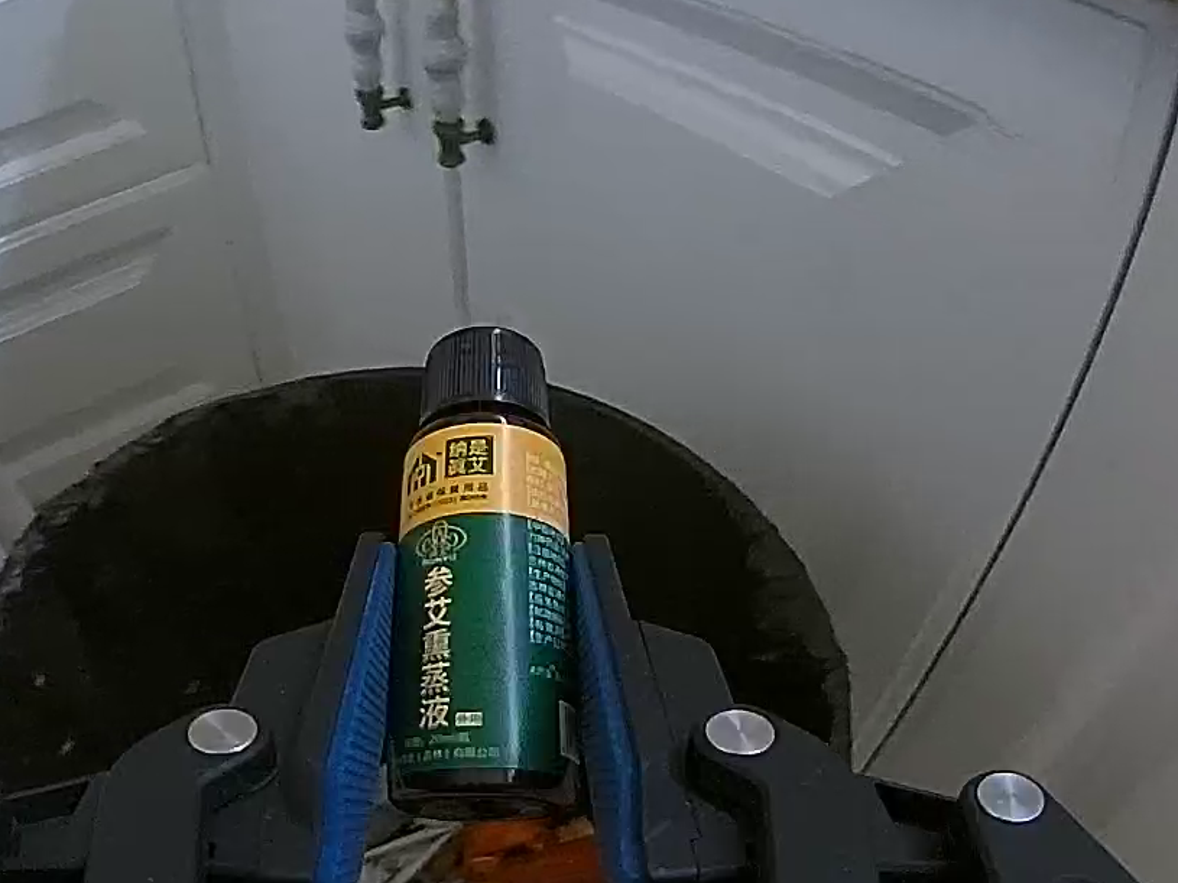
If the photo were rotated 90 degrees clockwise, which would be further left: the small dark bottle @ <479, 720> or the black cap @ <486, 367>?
The small dark bottle
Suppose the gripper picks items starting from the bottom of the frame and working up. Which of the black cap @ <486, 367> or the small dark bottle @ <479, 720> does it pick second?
The black cap
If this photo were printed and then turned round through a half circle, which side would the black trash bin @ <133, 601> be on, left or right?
Right
